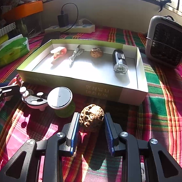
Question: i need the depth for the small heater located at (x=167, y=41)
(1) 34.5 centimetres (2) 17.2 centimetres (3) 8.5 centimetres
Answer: 2

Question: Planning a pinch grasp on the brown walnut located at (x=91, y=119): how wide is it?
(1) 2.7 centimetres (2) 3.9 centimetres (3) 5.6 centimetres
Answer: 1

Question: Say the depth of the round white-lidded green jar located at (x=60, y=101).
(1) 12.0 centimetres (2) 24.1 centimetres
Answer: 1

